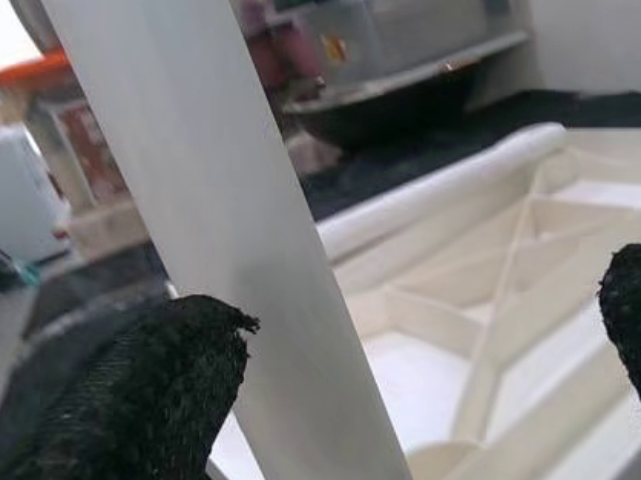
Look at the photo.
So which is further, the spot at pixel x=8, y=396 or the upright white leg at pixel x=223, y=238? spot at pixel x=8, y=396
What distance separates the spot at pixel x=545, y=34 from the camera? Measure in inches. 33.5
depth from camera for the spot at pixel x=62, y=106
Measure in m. 1.065
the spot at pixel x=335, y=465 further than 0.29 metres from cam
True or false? false
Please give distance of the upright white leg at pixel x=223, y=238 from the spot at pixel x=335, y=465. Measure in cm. 5.1
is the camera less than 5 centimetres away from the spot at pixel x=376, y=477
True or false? false
